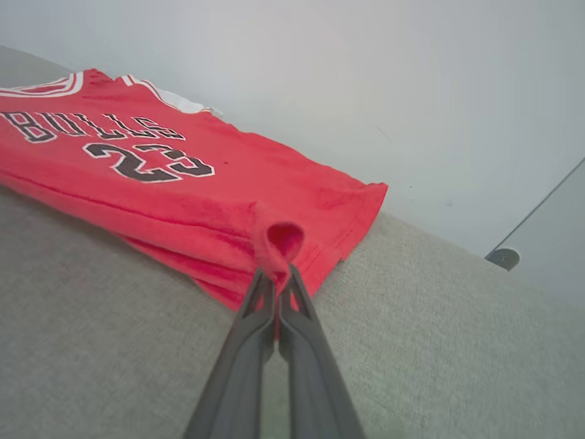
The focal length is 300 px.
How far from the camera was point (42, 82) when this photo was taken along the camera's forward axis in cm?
36.2

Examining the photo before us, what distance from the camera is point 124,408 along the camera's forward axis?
0.478 ft

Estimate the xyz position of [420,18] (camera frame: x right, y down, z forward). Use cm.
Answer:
(15.6, -24.5, 37.3)

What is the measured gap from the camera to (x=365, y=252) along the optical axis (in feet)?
0.90

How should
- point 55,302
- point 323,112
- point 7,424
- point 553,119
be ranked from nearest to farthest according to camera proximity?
point 7,424
point 55,302
point 553,119
point 323,112

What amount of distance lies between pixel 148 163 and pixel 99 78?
0.22 m

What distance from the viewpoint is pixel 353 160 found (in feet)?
1.70

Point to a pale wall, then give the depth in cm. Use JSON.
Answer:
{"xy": [371, 80], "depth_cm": 43.8}

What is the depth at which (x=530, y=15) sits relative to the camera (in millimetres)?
328

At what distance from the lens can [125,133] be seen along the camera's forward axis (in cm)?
30.7

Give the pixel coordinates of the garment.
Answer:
(127,164)

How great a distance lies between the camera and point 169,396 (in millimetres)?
155

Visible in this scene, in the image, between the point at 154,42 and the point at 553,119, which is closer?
the point at 553,119

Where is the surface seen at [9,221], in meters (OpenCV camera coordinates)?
(-0.202, 0.001, 0.200)

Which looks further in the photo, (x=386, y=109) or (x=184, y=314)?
(x=386, y=109)

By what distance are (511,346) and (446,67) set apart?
0.33 metres

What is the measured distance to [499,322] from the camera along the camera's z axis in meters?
0.26

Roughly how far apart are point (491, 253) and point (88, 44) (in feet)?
2.94

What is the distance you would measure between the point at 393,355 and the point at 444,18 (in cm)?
38.0
